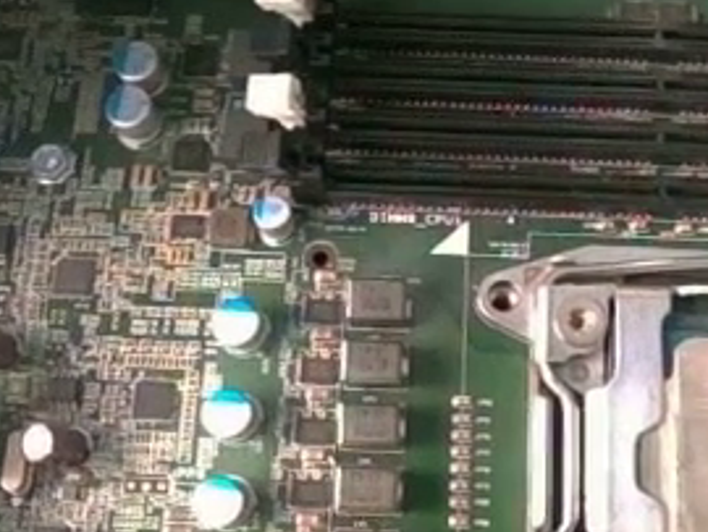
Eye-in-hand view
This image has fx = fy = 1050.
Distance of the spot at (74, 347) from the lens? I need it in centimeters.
The spot at (74, 347) is at a depth of 18.4 centimeters.
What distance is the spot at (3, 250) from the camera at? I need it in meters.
Relative to the camera, the spot at (3, 250) sits at a depth of 0.188 meters.
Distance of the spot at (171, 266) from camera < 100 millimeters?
No.
